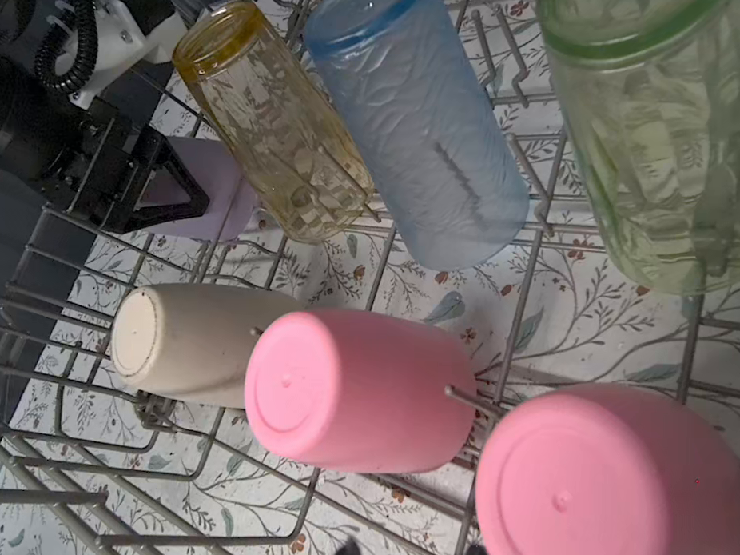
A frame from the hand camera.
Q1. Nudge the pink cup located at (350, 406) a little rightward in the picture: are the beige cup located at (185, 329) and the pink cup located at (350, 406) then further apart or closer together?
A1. further apart

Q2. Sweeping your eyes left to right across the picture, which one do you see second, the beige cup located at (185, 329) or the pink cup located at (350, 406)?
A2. the pink cup

